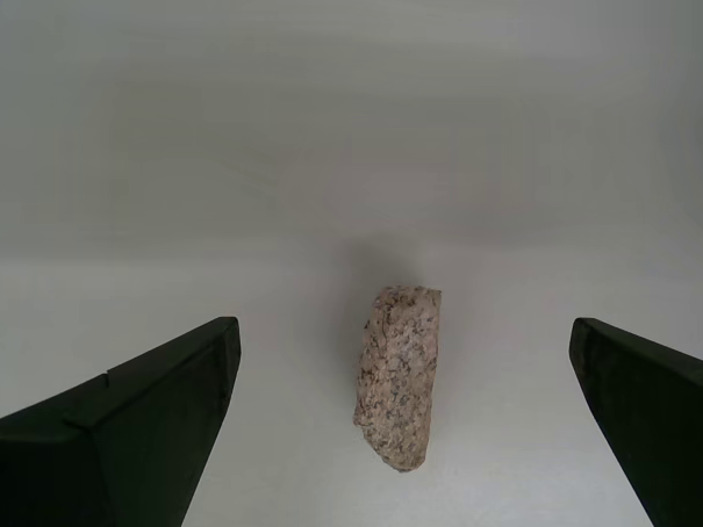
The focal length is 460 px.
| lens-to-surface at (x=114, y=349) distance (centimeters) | 17.5 |
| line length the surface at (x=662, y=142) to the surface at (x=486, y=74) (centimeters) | 8.1 |
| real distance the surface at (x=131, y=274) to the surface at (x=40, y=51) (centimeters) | 9.1 |
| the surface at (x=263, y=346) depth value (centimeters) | 17.9 |
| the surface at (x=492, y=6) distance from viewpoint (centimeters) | 18.1 |
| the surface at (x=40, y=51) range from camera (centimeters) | 17.2 |
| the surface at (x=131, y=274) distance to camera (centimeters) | 17.5 |
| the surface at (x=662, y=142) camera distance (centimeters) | 18.5 |
